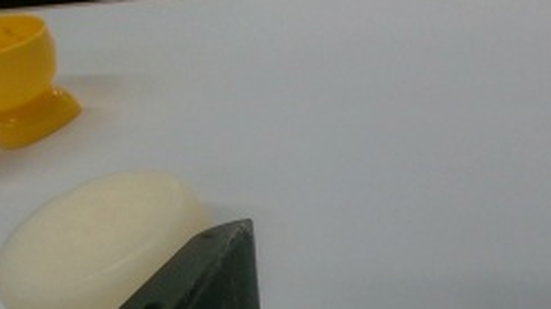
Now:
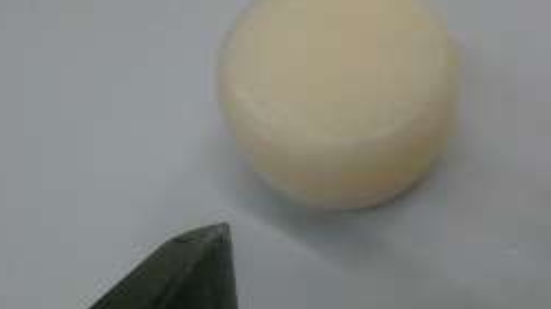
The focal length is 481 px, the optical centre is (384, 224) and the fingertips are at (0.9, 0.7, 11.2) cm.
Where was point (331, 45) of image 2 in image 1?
[88, 220]
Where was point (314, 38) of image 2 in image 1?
[74, 219]
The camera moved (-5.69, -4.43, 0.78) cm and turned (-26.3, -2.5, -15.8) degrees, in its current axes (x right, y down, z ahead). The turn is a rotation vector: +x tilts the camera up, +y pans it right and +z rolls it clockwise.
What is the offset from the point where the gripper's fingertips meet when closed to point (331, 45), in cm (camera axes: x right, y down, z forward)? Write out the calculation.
Match in image 1: (88, 220)
Lens distortion: small
With the camera's turn undone = (88, 220) rotated by (26.3, 2.5, 15.8) degrees = (118, -107)
Disparity in x = 118 - 331 = -213 px
Pixels from centre = 118 - 384 = -266 px
Depth = (focal length * move right - pixels from centre * move ahead) / disparity = (481 * (-5.69) - (-266) * 0.78) / (-213) = (-2736.89 - (-207.48)) / (-213) = -2529.41 / (-213) = 11.9 cm
Right of the camera = (x - centre x) * depth / focal length = (331 - 384) * 11.9 / 481 = -1.3 cm
Down from the camera = (y - centre y) * depth / focal length = (45 - 224) * 11.9 / 481 = -4.4 cm
Offset = (right, down, depth) - fingertips = (-1.3, -4.4, 11.9) - (0.9, 0.7, 11.2) = (-2.2, -5.1, 0.7) cm
Would closing now pinch that exact spot? no
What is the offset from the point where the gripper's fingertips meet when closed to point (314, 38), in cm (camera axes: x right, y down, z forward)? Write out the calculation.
Match in image 1: (74, 219)
Lens distortion: small
With the camera's turn undone = (74, 219) rotated by (26.3, 2.5, 15.8) degrees = (103, -113)
Disparity in x = 103 - 314 = -211 px
Pixels from centre = 103 - 384 = -281 px
Depth = (focal length * move right - pixels from centre * move ahead) / disparity = (481 * (-5.69) - (-281) * 0.78) / (-211) = (-2736.89 - (-219.18)) / (-211) = -2517.71 / (-211) = 11.9 cm
Right of the camera = (x - centre x) * depth / focal length = (314 - 384) * 11.9 / 481 = -1.7 cm
Down from the camera = (y - centre y) * depth / focal length = (38 - 224) * 11.9 / 481 = -4.6 cm
Offset = (right, down, depth) - fingertips = (-1.7, -4.6, 11.9) - (0.9, 0.7, 11.2) = (-2.6, -5.3, 0.7) cm
Would closing now pinch that exact spot? no
